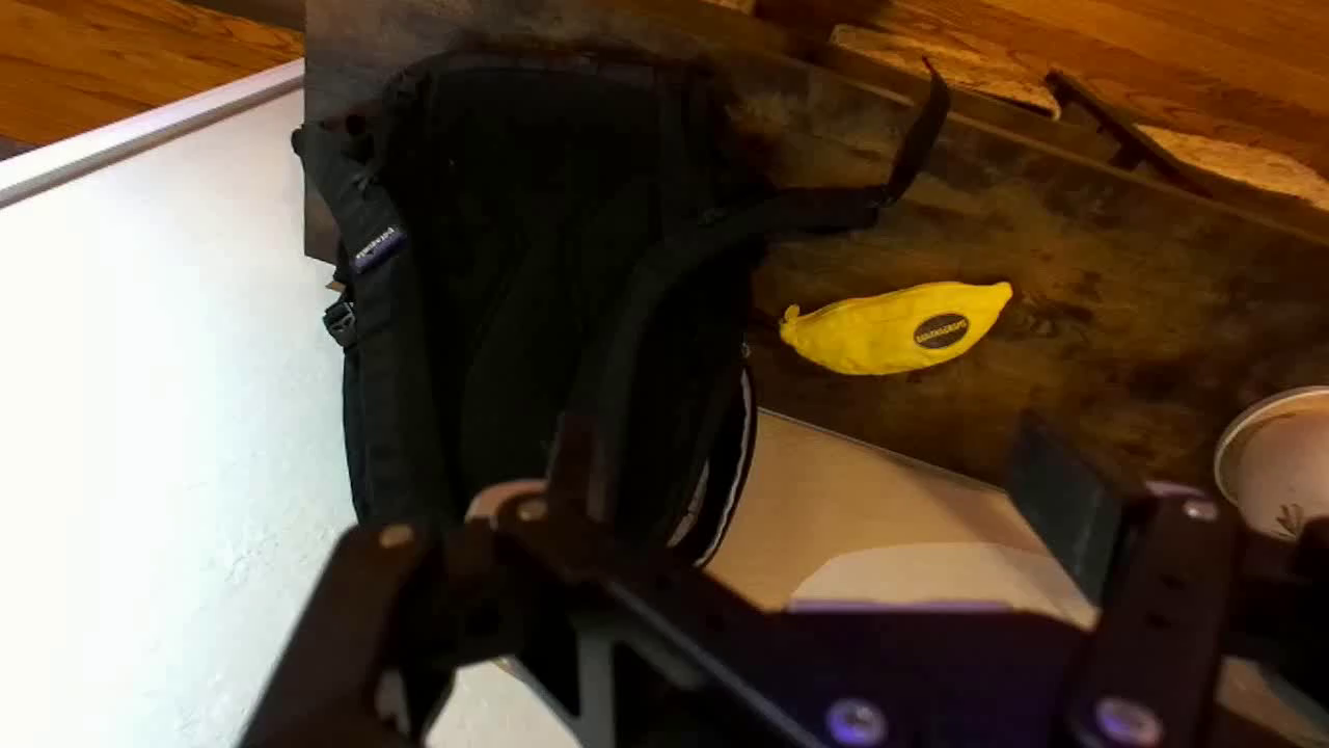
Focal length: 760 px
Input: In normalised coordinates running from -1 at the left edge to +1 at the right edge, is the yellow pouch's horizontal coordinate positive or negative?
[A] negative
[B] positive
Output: [B]
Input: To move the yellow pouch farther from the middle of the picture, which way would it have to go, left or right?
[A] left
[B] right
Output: [B]
